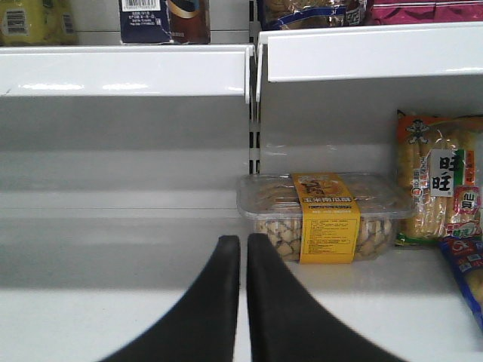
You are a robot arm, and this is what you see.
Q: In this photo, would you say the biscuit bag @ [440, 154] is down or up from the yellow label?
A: up
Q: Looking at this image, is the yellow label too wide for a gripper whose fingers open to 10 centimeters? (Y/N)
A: N
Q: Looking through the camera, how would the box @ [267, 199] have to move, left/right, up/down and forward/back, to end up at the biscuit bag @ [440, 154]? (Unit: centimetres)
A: 25.2 centimeters to the right, then 6.3 centimeters up, then 3.1 centimeters forward
